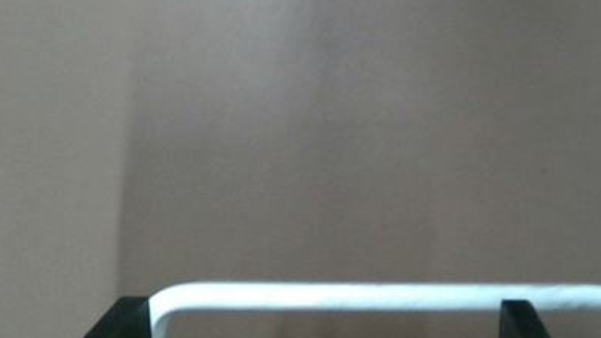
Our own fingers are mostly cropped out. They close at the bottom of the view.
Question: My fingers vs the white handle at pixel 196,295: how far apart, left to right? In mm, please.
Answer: 55 mm to the left

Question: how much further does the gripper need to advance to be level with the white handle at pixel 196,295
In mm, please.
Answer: 66 mm

